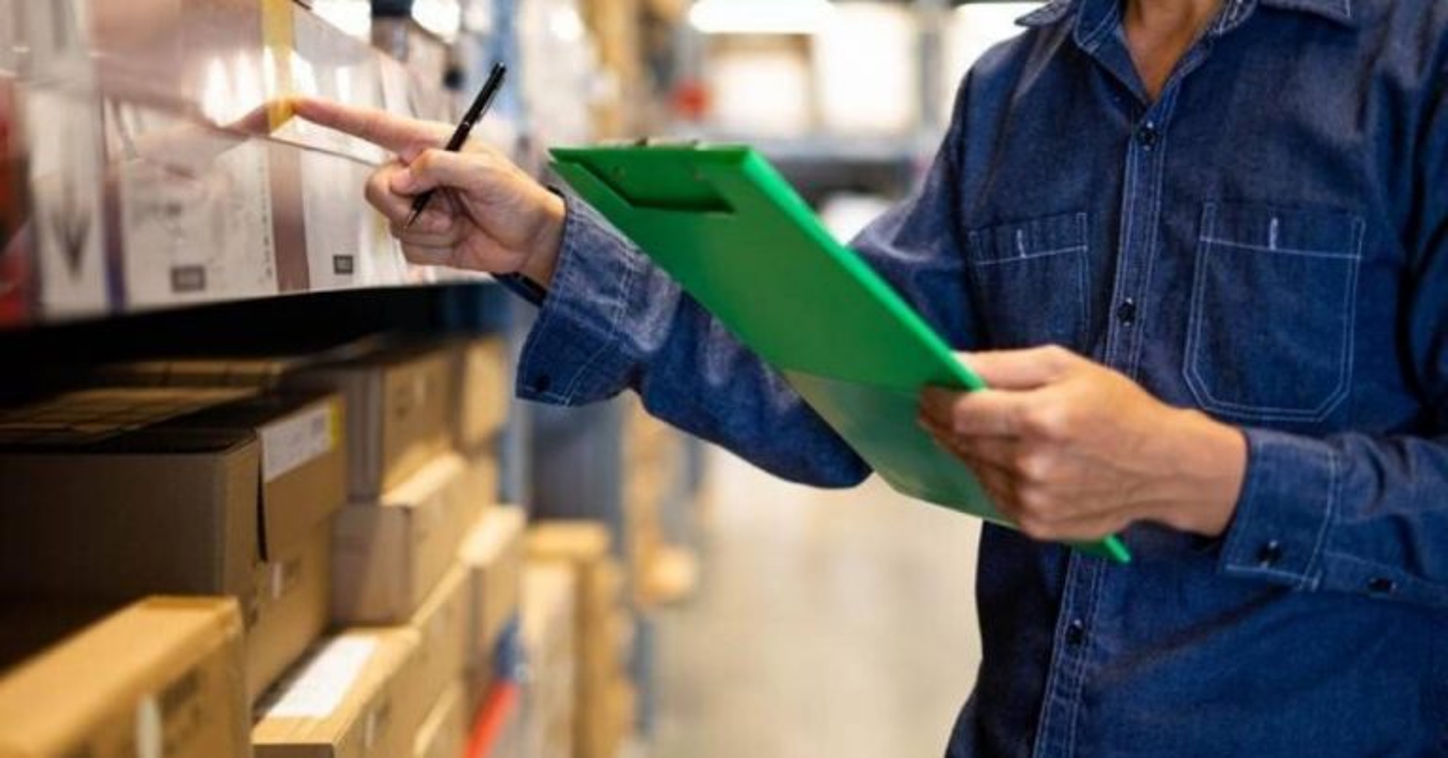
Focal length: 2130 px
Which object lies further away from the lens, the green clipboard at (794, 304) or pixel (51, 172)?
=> the green clipboard at (794, 304)
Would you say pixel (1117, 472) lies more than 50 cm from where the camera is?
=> yes
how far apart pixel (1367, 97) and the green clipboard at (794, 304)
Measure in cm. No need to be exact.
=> 33 cm
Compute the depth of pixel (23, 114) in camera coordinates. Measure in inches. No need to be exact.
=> 32 in
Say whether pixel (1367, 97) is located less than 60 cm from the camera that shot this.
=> no
